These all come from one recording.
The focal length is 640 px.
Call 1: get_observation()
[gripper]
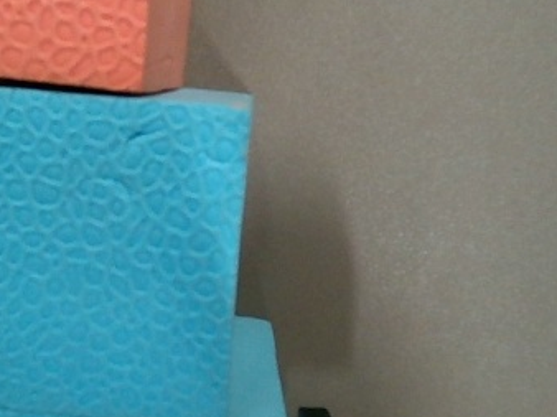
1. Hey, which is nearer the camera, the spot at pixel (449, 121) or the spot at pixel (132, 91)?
the spot at pixel (132, 91)
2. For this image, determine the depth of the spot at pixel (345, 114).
16.4 cm
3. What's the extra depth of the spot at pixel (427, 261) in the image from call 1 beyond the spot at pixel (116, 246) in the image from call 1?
6.6 cm
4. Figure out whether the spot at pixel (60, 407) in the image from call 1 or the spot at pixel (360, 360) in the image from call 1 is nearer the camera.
the spot at pixel (60, 407) in the image from call 1
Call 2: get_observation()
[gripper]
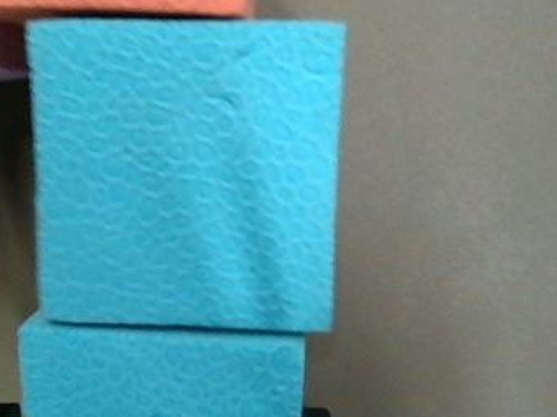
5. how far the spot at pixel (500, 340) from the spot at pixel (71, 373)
12.3 cm
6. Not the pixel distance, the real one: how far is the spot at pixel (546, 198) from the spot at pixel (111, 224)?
12.2 cm
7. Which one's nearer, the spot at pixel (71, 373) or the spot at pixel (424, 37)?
the spot at pixel (71, 373)
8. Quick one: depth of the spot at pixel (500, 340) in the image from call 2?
19.1 cm
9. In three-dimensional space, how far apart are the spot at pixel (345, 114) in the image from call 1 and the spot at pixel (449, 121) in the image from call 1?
2.6 cm
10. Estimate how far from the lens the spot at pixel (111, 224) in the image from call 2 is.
12.2 cm
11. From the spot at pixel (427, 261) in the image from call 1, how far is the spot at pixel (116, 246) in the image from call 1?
9.3 cm
